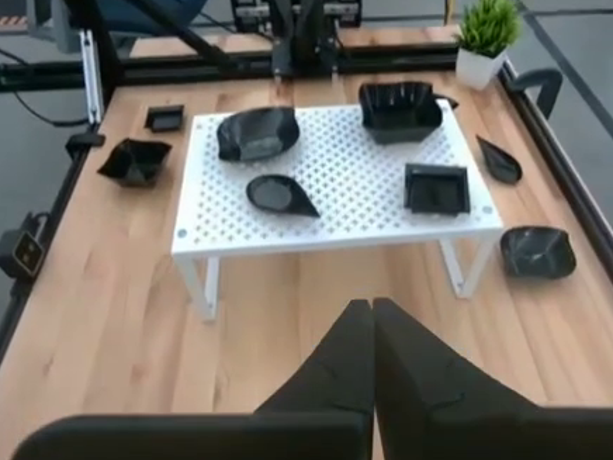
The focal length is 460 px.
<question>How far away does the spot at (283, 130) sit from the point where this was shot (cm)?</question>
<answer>49.2</answer>
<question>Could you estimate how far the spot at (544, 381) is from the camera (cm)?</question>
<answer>46.4</answer>
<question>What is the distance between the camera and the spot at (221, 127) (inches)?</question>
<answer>19.9</answer>
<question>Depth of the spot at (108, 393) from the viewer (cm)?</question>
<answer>48.3</answer>
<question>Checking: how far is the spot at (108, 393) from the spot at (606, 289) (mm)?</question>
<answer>584</answer>
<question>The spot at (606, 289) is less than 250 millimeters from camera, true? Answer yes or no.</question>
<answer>no</answer>
